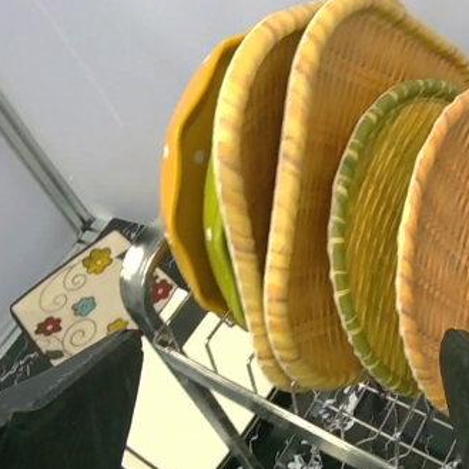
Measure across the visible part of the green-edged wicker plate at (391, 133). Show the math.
Actual size ≈ 14.5 cm
Opposite edges: (365, 369), (403, 83)
Apparent size = sqrt((403 - 365)^2 + (369 - 83)^2) = 289 px
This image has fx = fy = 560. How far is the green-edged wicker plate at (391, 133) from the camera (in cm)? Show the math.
Depth = focal length * actual size / apparent size = 560 * 14.5 / 289 = 28.1 cm
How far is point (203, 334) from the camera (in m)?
0.753
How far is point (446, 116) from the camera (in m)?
0.253
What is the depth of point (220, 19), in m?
0.530
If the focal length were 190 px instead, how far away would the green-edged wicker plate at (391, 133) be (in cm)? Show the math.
Depth = focal length * actual size / apparent size = 190 * 14.5 / 289 = 9.5 cm
